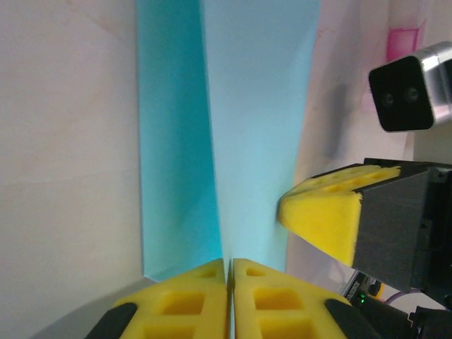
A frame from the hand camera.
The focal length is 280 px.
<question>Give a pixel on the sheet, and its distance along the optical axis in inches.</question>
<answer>(x=254, y=106), 4.4 inches</answer>
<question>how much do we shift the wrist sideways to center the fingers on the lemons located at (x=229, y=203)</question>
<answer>The camera can't see the lemons from here.</answer>
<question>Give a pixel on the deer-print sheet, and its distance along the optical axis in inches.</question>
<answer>I'd need a view that shows the deer-print sheet, and this one doesn't.</answer>
